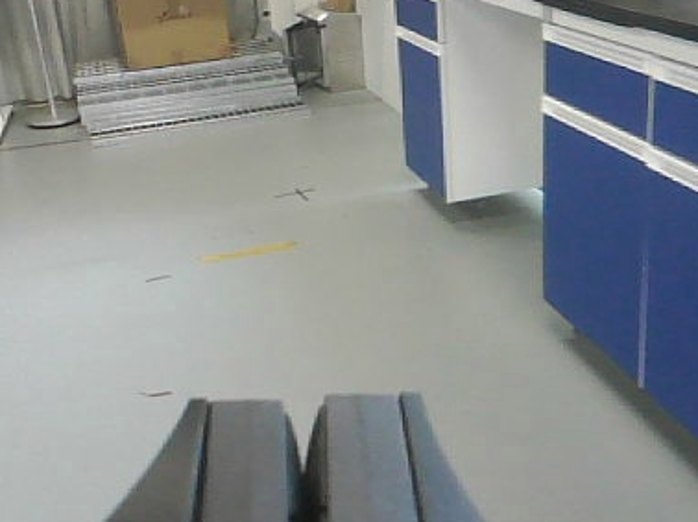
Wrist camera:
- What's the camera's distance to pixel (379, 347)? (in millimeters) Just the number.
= 2047
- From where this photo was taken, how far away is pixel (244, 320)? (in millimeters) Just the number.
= 2224
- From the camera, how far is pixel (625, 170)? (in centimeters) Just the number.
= 159.2
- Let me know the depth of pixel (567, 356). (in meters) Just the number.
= 1.951
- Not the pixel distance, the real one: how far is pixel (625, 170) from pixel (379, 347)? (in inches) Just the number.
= 27.7
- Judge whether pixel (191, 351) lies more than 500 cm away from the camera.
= no
